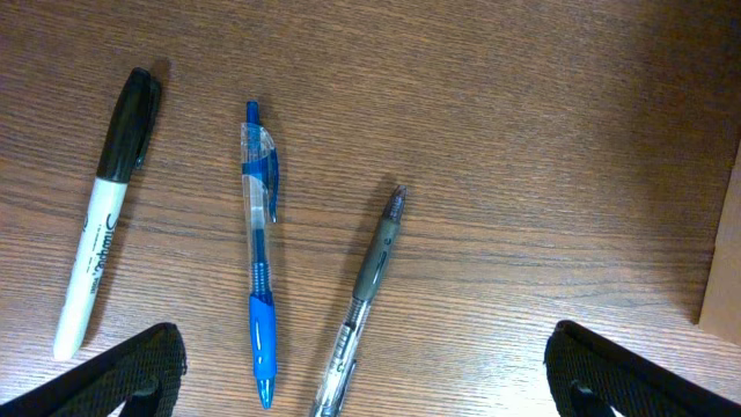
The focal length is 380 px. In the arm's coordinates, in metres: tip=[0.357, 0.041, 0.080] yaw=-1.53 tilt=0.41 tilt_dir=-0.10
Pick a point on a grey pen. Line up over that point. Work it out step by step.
Grey pen: at (340, 366)
Where the gripper would land: (359, 272)
Error right in the picture ≈ -0.009 m
Error up in the picture ≈ -0.046 m
Picture right, in the arm's axes = (cos(yaw), sin(yaw)) = (cos(-1.53), sin(-1.53)) = (0.041, -0.999)
Picture up, in the arm's axes = (-sin(yaw), cos(yaw)) = (0.999, 0.041)
Move = error right × picture right + error up × picture up = -0.009 × (0.041, -0.999) + (-0.046) × (0.999, 0.041) = (-0.046, 0.007) m
Target = tip + move = (0.357, 0.041) + (-0.046, 0.007) = (0.311, 0.048) m
Distance to move = √((-0.046)² + 0.007²) = 0.047 m
Lined up to begin with (within 0.02 m)? 0.047 ≥ 0.02, so no
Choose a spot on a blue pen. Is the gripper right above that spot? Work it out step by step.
Blue pen: at (258, 146)
Where the gripper would land: (359, 272)
Error right in the picture ≈ -0.046 m
Error up in the picture ≈ 0.057 m
Picture right, in the arm's axes = (cos(yaw), sin(yaw)) = (cos(-1.53), sin(-1.53)) = (0.041, -0.999)
Picture up, in the arm's axes = (-sin(yaw), cos(yaw)) = (0.999, 0.041)
Move = error right × picture right + error up × picture up = -0.046 × (0.041, -0.999) + 0.057 × (0.999, 0.041) = (0.055, 0.048) m
Target = tip + move = (0.357, 0.041) + (0.055, 0.048) = (0.412, 0.089) m
Distance to move = √(0.055² + 0.048²) = 0.073 m
Lined up (within 0.02 m)? 0.073 ≥ 0.02, so no
